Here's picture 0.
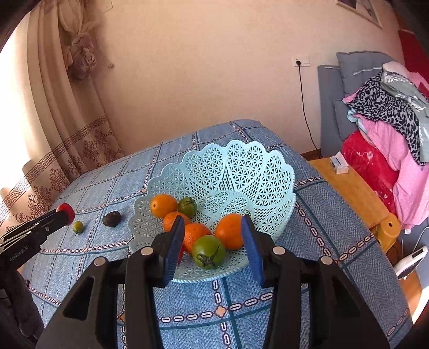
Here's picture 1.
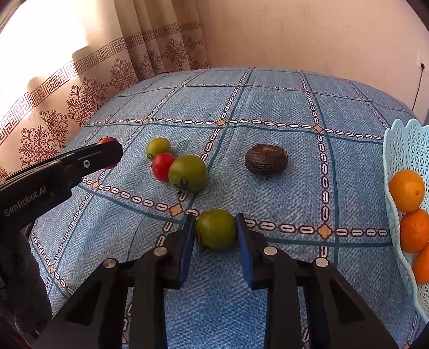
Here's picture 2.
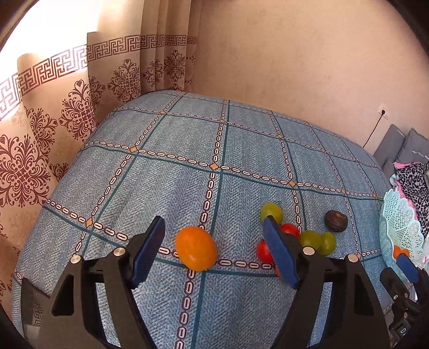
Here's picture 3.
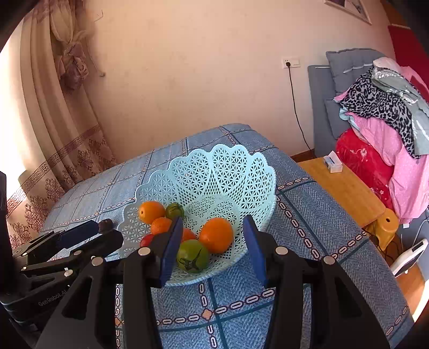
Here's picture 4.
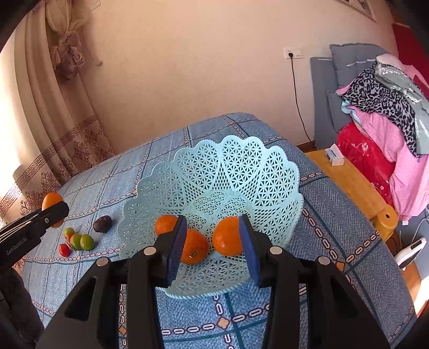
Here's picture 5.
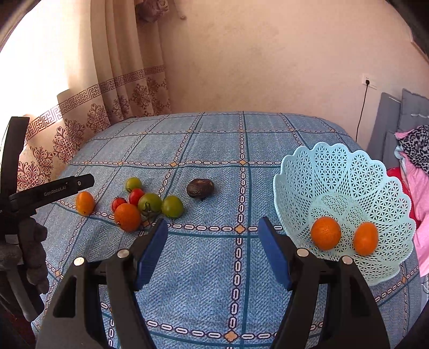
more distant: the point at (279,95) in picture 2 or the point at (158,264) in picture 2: The point at (279,95) in picture 2.
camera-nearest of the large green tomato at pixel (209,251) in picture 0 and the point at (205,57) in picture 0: The large green tomato at pixel (209,251) in picture 0.
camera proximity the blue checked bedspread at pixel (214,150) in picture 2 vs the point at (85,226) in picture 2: The point at (85,226) in picture 2.
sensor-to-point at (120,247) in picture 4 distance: 21.4 cm.
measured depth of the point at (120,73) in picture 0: 86.7 cm.
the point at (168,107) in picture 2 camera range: 34.2 cm.
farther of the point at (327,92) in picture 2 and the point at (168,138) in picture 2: The point at (327,92) in picture 2.
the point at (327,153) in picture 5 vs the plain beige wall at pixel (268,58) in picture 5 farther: The plain beige wall at pixel (268,58) in picture 5.
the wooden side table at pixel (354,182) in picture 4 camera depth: 65.9 cm.
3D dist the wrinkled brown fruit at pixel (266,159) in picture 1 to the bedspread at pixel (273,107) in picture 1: 12.7 cm.
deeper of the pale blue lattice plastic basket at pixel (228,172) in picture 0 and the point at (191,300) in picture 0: The pale blue lattice plastic basket at pixel (228,172) in picture 0.
